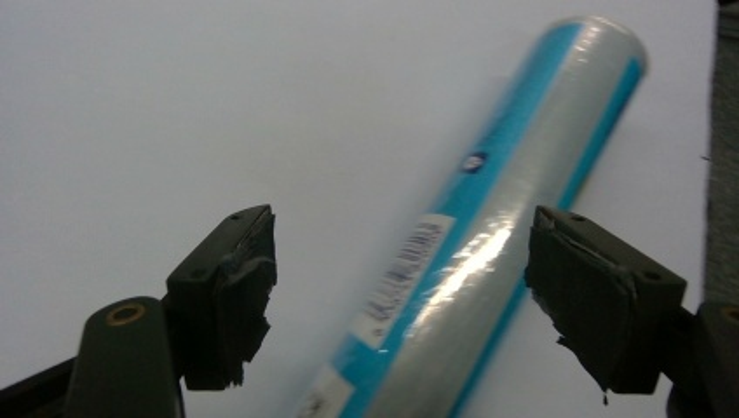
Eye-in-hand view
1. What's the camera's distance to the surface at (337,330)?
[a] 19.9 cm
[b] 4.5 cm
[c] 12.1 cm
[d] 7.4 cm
a
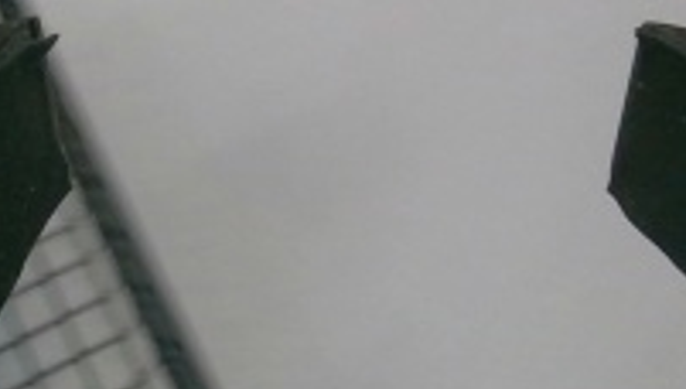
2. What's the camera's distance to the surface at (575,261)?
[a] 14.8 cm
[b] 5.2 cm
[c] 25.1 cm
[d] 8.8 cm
c
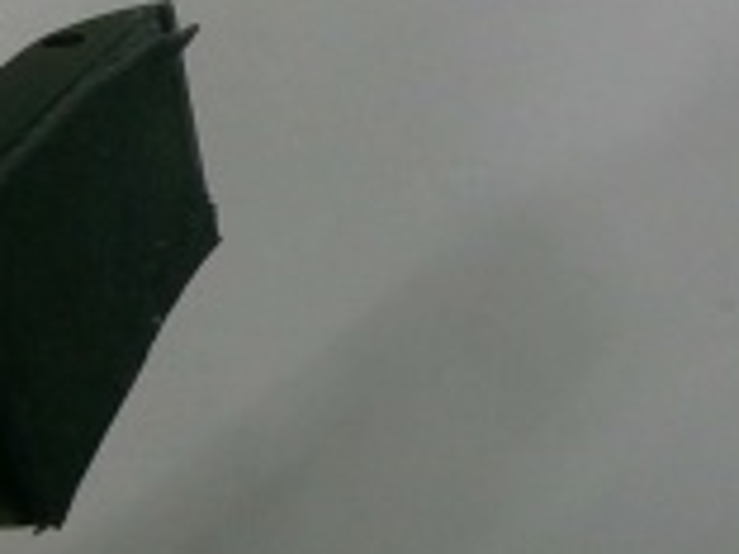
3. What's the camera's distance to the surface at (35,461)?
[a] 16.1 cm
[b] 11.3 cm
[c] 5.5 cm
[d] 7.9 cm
d
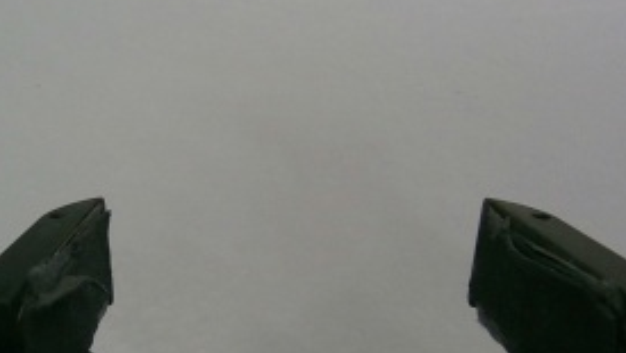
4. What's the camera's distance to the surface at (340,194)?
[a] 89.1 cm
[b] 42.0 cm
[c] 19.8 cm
c
